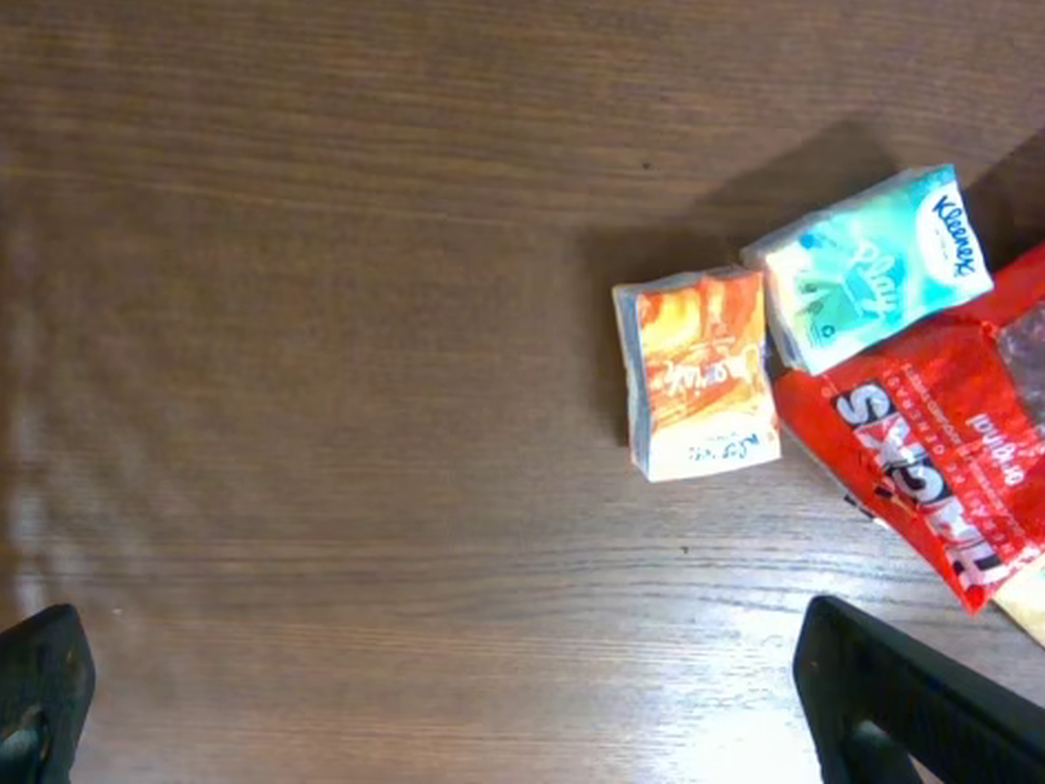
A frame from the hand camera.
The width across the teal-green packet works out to 5.1cm.
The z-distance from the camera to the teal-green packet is 26.1cm.
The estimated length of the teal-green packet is 7.5cm.
